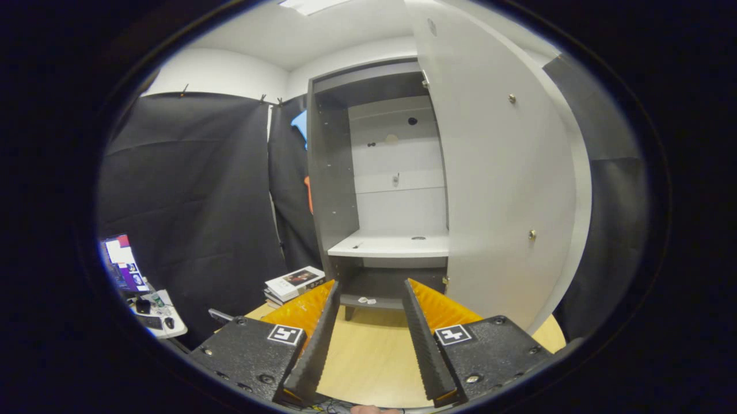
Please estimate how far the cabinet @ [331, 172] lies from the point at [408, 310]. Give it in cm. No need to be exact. roughly 48 centimeters
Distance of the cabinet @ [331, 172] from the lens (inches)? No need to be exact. roughly 20 inches
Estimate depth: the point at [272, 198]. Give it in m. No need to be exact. roughly 1.02 meters
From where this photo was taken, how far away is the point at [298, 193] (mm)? roughly 1020 millimeters
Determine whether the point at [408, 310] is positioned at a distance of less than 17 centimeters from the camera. yes
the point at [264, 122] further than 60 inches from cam no
